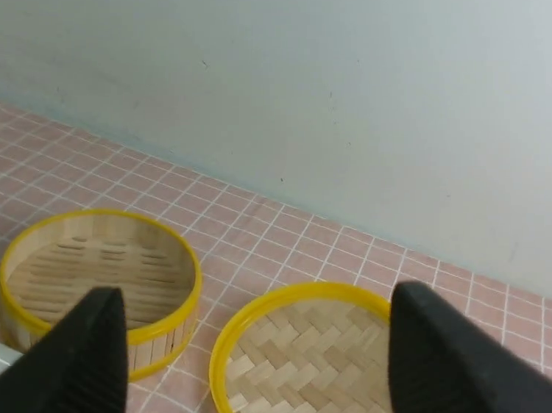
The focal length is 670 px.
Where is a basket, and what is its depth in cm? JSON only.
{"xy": [86, 250], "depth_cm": 84.2}
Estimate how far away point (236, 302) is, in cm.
83.1
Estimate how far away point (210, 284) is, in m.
0.854
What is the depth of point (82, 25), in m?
1.066
